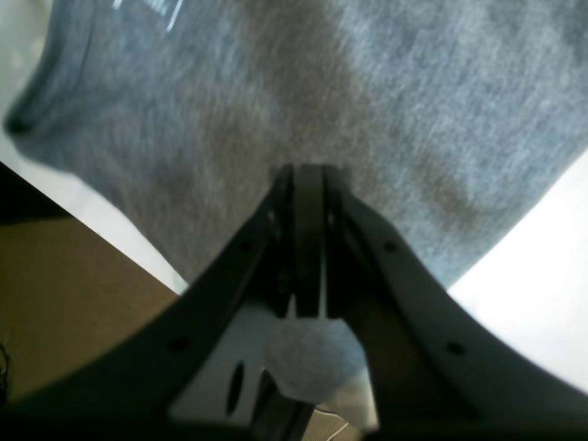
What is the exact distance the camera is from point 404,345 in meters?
0.062

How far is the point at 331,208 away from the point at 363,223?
13mm

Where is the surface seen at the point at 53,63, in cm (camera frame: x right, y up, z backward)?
(-14.8, 9.7, -22.5)

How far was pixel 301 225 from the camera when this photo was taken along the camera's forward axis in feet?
0.309

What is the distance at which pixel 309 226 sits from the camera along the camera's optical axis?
0.094 meters

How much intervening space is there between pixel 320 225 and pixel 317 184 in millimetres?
16

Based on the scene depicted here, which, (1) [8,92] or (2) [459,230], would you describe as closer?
(2) [459,230]

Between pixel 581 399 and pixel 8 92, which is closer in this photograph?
pixel 581 399

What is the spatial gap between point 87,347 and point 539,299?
159.7 cm

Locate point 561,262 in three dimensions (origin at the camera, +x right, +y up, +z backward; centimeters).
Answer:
(13.3, -2.1, -16.6)

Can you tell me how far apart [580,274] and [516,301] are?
0.033 metres

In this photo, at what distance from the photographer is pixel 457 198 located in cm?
15.7

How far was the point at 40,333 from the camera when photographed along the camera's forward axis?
145.6 centimetres

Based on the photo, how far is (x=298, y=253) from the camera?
0.094 m

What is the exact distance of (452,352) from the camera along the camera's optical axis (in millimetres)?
55

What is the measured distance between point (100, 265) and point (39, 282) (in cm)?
31.7

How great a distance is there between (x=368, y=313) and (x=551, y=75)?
0.433ft

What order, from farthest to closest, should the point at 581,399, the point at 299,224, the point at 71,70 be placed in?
1. the point at 71,70
2. the point at 299,224
3. the point at 581,399

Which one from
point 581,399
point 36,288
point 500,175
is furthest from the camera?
point 36,288

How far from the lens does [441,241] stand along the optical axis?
0.537 ft

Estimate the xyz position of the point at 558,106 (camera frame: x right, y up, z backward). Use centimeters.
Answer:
(11.1, 4.8, -13.9)

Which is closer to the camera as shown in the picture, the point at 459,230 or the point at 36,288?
the point at 459,230

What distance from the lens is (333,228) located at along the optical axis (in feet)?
0.312
